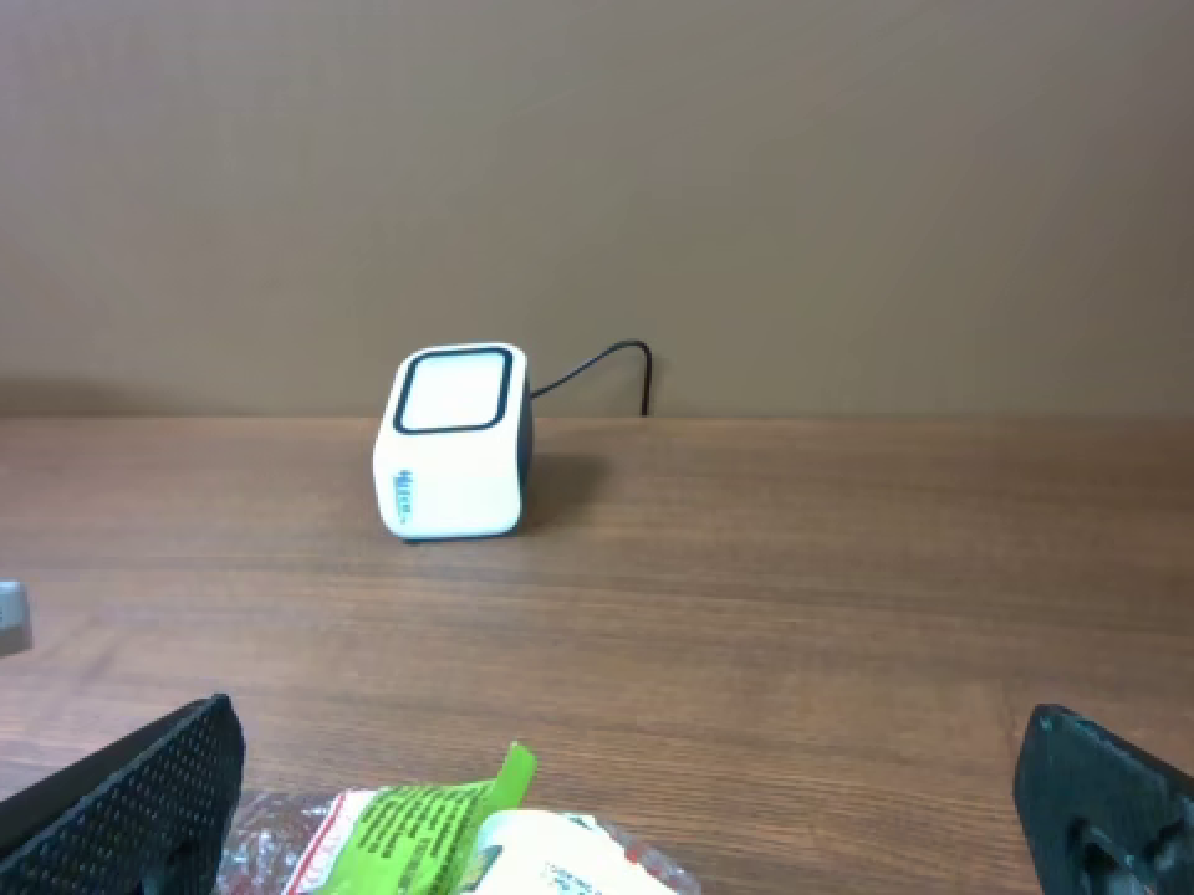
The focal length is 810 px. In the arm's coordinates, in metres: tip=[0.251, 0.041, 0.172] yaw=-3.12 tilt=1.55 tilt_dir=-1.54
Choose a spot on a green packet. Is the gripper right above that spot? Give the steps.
Green packet: at (391, 846)
Where the gripper would land: below the image
Offset right in the image ≈ -0.090 m
Offset up in the image ≈ 0.106 m
Image right, in the arm's axes = (cos(yaw), sin(yaw)) = (cos(-3.12), sin(-3.12)) = (-1.000, -0.022)
Image up, in the arm's axes = (-sin(yaw), cos(yaw)) = (0.022, -1.000)
Move = offset right · image right + offset up · image up = -0.090 · (-1.000, -0.022) + 0.106 · (0.022, -1.000) = (0.092, -0.104) m
Target = tip + move = (0.251, 0.041) + (0.092, -0.104) = (0.343, -0.063) m
Length of the move = √(0.092² + (-0.104)²) = 0.139 m
Lined up (within 0.02 m)? 0.139 ≥ 0.02, so no
